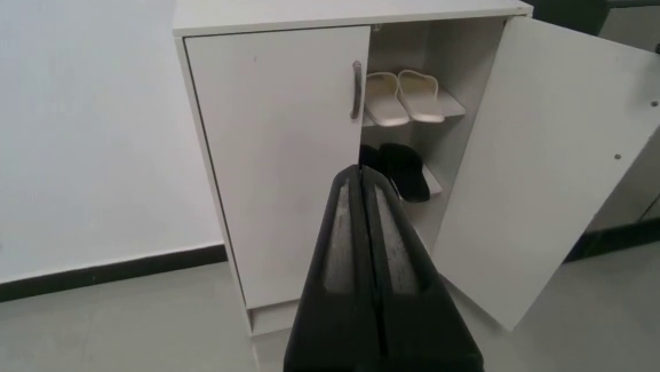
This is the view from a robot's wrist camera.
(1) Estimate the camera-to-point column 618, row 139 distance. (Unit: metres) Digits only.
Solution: 0.499
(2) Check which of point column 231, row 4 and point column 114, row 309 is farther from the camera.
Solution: point column 114, row 309
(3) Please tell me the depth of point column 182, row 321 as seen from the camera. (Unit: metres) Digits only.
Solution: 0.946
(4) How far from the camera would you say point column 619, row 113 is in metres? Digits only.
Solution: 0.485
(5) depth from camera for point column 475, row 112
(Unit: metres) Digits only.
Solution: 0.681
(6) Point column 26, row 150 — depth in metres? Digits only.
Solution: 0.736
